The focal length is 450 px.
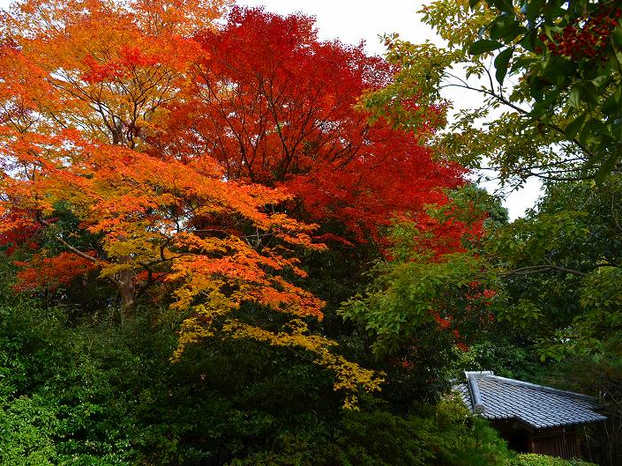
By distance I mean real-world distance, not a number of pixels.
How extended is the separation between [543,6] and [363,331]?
760 centimetres

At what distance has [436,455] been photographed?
839 cm

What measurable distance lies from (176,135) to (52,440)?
6219mm

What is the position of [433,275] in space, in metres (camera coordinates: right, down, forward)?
(1.41, 0.49, 5.25)

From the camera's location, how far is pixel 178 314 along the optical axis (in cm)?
844

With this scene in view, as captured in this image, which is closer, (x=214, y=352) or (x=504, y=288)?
(x=504, y=288)

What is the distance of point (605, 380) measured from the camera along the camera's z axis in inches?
550

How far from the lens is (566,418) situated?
14.1 m

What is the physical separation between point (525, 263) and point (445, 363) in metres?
4.21

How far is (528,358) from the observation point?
21708mm

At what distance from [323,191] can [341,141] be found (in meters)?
1.79

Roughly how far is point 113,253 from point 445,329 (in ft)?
20.3

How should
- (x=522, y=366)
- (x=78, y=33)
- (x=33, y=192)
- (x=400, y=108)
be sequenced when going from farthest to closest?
(x=522, y=366)
(x=78, y=33)
(x=33, y=192)
(x=400, y=108)

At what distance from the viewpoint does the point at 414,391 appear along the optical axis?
9.53m

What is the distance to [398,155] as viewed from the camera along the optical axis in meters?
8.67

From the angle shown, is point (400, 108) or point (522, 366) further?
point (522, 366)

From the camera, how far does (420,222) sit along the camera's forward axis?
26.3 feet

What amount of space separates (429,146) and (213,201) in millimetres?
3572

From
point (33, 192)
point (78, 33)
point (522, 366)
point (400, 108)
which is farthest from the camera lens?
point (522, 366)

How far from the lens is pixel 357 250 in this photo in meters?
9.47

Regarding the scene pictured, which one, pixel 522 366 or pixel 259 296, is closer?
pixel 259 296

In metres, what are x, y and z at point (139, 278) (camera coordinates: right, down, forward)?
(-4.34, 1.16, 11.35)

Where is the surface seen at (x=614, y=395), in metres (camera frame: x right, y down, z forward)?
(9.83, 5.29, 14.96)
